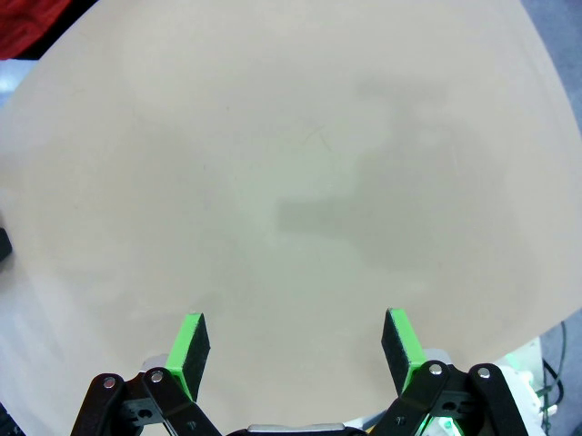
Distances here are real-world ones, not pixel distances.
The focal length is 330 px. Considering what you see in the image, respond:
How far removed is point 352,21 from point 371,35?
2.2cm

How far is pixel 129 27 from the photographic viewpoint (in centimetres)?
28.4

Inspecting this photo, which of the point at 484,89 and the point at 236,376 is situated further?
the point at 236,376

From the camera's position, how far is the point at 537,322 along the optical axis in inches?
11.50

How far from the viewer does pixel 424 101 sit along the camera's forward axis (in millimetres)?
266

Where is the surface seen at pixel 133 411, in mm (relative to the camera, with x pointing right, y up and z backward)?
(-49, -59, -83)

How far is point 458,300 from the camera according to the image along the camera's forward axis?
300 millimetres

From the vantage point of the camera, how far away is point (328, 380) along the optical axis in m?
0.34

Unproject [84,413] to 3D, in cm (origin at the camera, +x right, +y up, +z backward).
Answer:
(-5.7, -5.2, -6.7)

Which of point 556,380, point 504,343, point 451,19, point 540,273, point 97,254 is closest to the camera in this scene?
point 451,19

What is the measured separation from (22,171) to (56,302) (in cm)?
19.0

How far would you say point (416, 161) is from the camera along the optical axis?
10.97 inches

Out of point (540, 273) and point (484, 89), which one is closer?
point (484, 89)

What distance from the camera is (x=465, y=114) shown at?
263 millimetres

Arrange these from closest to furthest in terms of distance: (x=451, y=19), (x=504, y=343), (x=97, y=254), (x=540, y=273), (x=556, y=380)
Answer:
(x=451, y=19) → (x=540, y=273) → (x=504, y=343) → (x=97, y=254) → (x=556, y=380)

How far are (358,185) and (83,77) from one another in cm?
33.2

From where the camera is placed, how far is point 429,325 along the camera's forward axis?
1.015 feet

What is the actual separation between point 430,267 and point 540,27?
0.29 m

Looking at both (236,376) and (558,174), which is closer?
(558,174)

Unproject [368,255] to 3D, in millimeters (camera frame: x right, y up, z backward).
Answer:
(73, -29, -303)

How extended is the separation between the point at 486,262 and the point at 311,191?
0.19 metres

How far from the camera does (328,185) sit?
0.29m

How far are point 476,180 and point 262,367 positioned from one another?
0.30m
